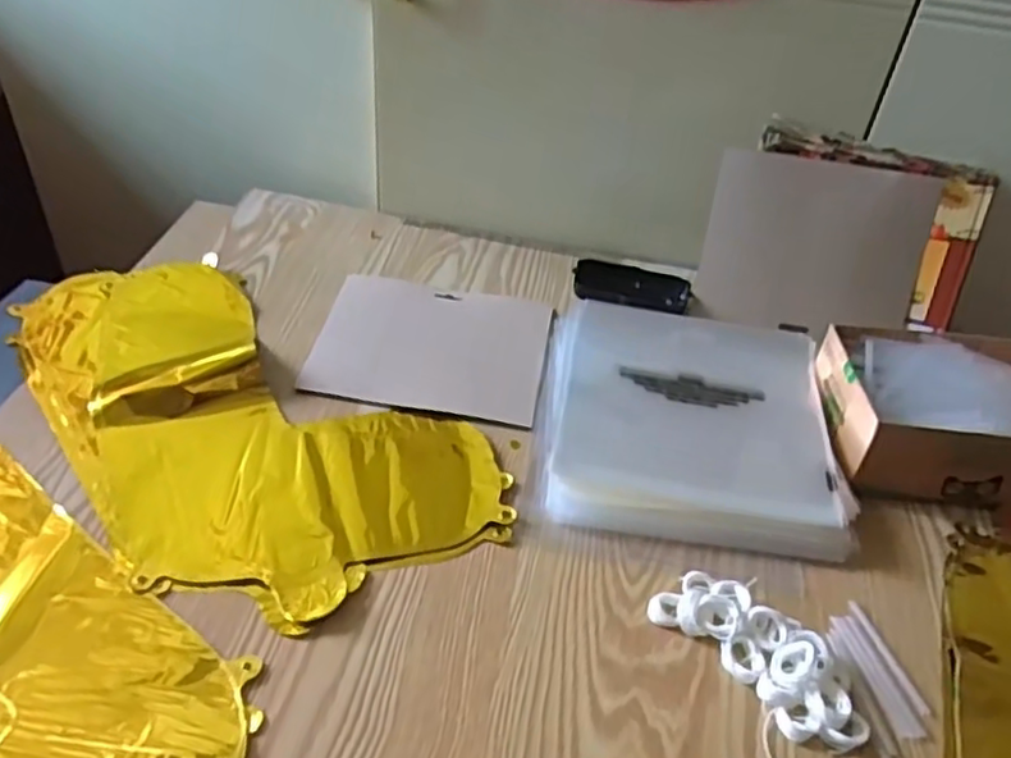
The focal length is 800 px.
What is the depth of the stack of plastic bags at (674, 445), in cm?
62.3
